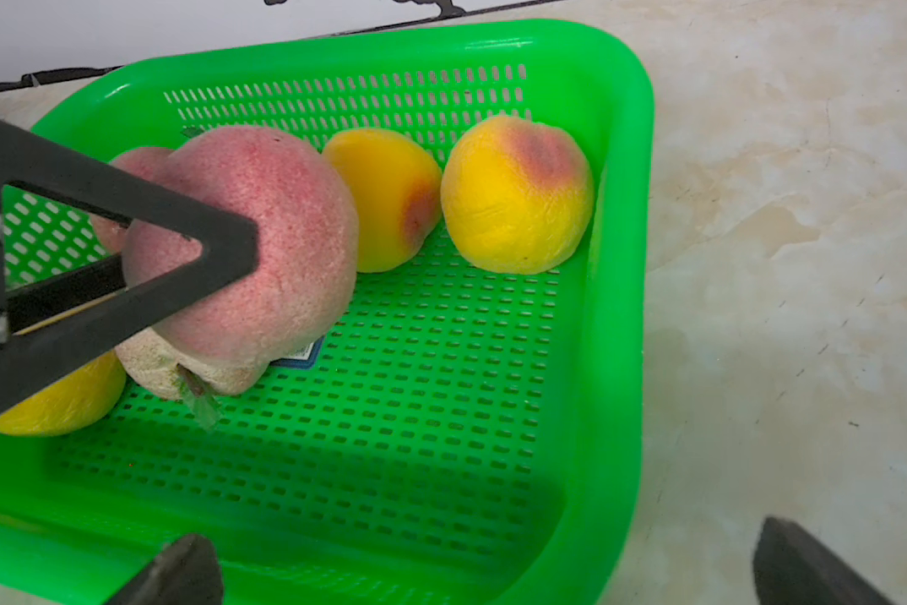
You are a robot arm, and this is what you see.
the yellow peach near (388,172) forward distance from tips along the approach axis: 8.8 inches
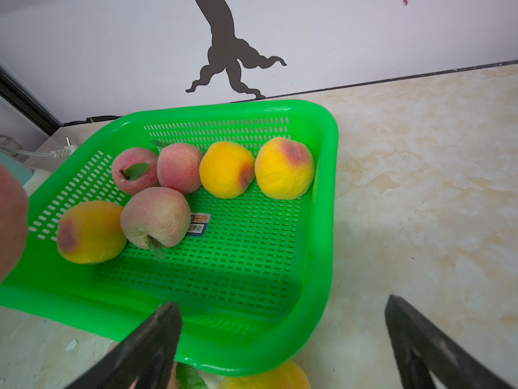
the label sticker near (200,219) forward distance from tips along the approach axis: 8.1 inches
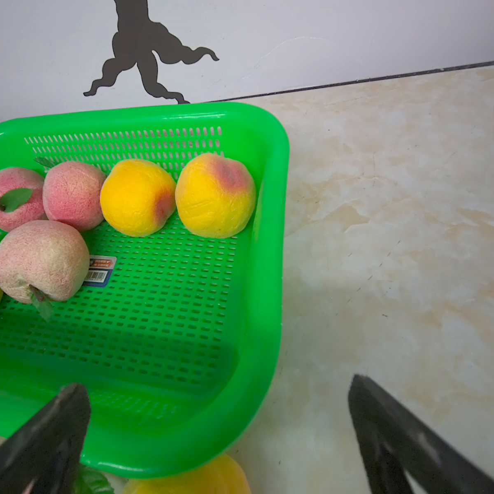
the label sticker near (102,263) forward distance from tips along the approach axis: 7.9 inches
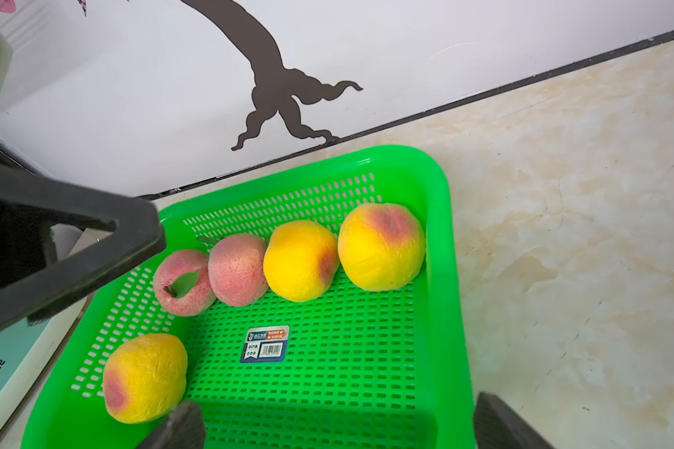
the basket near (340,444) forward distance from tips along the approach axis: 4.1 inches
